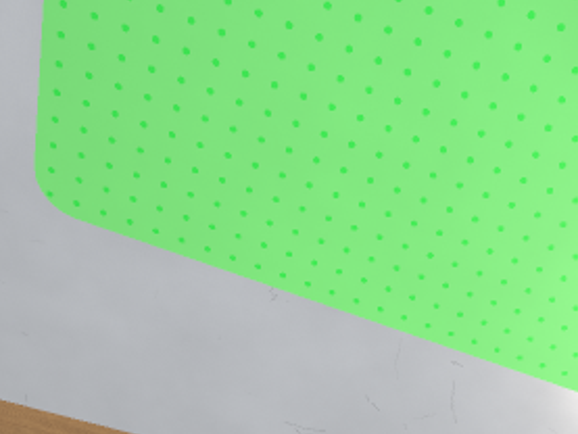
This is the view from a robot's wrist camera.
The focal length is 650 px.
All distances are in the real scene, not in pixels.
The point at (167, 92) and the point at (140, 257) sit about 7.6 cm from each other.
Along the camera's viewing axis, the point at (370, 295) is 27.4 cm out.
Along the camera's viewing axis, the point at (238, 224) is 27.6 cm out.
